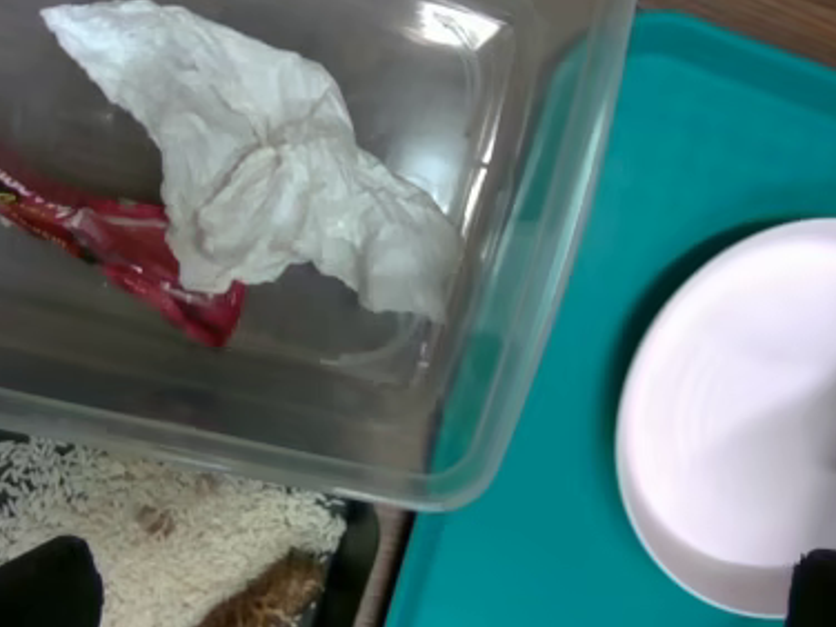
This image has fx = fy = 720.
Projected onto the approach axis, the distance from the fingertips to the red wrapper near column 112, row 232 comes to 17.2 centimeters.
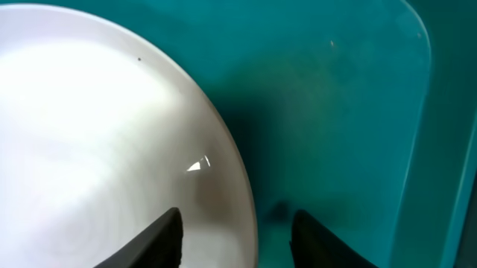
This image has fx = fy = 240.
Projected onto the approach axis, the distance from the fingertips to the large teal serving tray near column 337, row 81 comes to 4.0 centimeters.
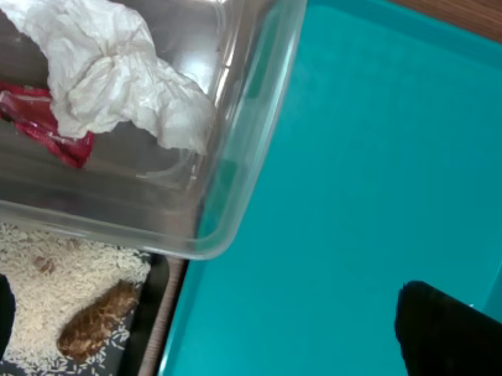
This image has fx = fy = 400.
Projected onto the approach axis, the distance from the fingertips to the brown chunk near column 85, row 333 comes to 14.1 centimeters.
